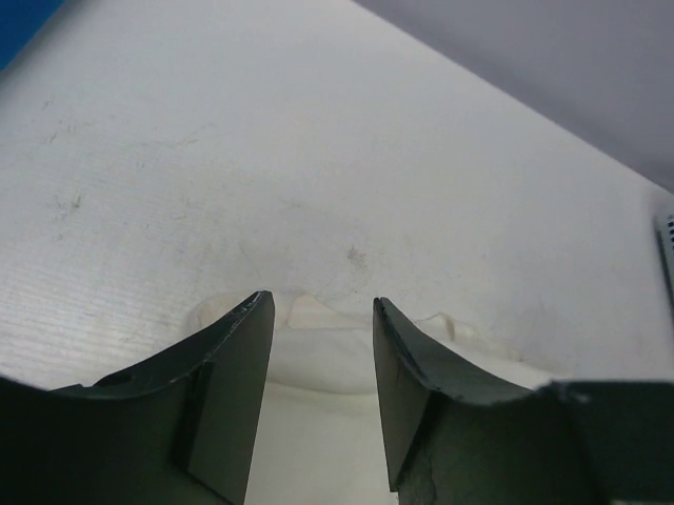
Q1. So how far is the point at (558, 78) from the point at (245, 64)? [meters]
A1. Approximately 0.346 meters.

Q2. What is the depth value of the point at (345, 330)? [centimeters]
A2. 30.7 centimeters, roughly.

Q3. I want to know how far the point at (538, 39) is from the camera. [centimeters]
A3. Roughly 41.0 centimeters from the viewpoint.

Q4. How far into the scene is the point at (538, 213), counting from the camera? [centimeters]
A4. The depth is 45.2 centimeters.

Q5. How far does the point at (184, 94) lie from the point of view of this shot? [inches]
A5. Estimated at 11.7 inches.

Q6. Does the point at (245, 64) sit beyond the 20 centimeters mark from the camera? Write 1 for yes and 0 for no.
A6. 1

